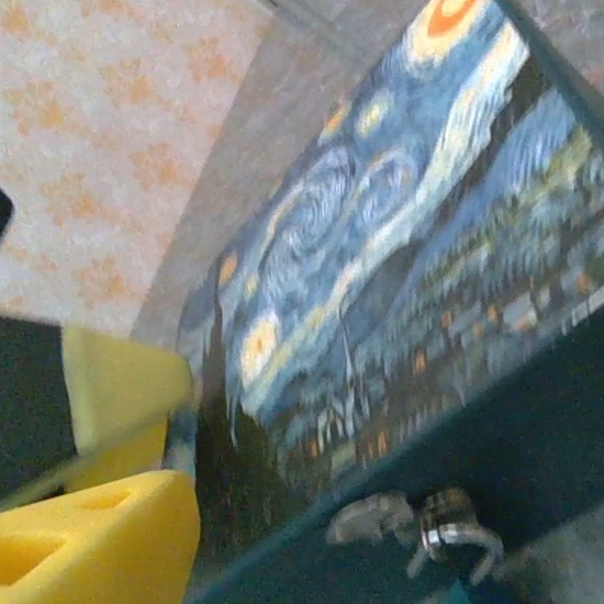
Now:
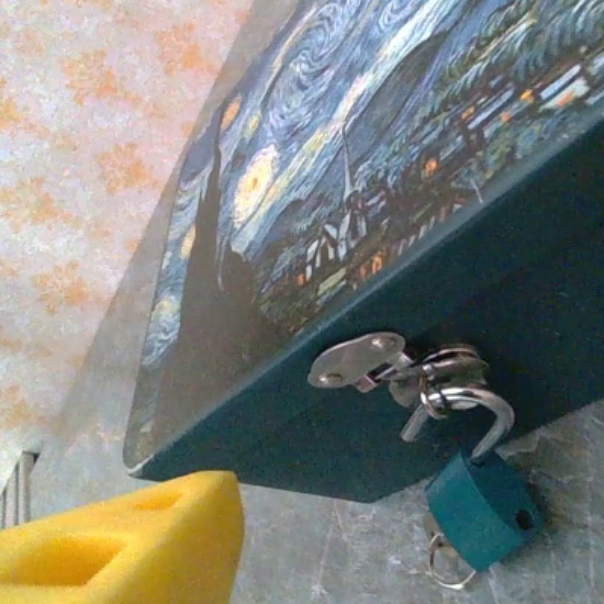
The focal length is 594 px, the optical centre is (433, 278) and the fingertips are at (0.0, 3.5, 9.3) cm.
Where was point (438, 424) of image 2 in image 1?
[438, 563]
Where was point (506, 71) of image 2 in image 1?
[474, 290]
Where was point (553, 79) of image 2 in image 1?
[511, 302]
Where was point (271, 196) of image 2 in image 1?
[277, 363]
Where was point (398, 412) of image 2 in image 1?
[402, 552]
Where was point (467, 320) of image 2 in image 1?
[458, 471]
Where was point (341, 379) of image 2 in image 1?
[354, 536]
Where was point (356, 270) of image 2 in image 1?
[364, 449]
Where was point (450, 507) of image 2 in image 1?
out of view
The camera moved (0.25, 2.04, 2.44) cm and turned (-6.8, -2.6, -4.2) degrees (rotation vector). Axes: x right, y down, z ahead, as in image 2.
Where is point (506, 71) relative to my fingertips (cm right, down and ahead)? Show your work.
In image 1: (474, 290)
Lens distortion: small
Corrected for the turn = (474, 290) rotated by (6.8, 2.6, 4.2) degrees = (503, 223)
Shift in y = 223 - 71 = 152 px
Pixels from centre = 223 - 278 = -55 px
Depth = (focal length * move down - pixels from centre * move ahead) / shift = (594 * 2.04 - (-55) * 2.44) / 152 = (1211.76 - (-134.2)) / 152 = 1345.96 / 152 = 8.9 cm
Right of the camera = (x - centre x) * depth / focal length = (506 - 433) * 8.9 / 594 = 1.1 cm
Down from the camera = (y - centre y) * depth / focal length = (71 - 278) * 8.9 / 594 = -3.1 cm
From the fingertips = (right, down, depth) - fingertips = (1.1, -3.1, 8.9) - (0.0, 3.5, 9.3) = (1.1, -6.6, -0.4) cm
Between the fingers? no
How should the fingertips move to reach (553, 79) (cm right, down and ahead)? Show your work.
In image 1: (511, 302)
Lens distortion: small
Corrected for the turn = (511, 302) rotated by (6.8, 2.6, 4.2) degrees = (539, 238)
Shift in y = 238 - 79 = 159 px
Pixels from centre = 238 - 278 = -40 px
Depth = (focal length * move down - pixels from centre * move ahead) / shift = (594 * 2.04 - (-40) * 2.44) / 159 = (1211.76 - (-97.6)) / 159 = 1309.36 / 159 = 8.2 cm
Right of the camera = (x - centre x) * depth / focal length = (553 - 433) * 8.2 / 594 = 1.7 cm
Down from the camera = (y - centre y) * depth / focal length = (79 - 278) * 8.2 / 594 = -2.7 cm
From the fingertips = (right, down, depth) - fingertips = (1.7, -2.7, 8.2) - (0.0, 3.5, 9.3) = (1.7, -6.2, -1.1) cm
Between the fingers? no
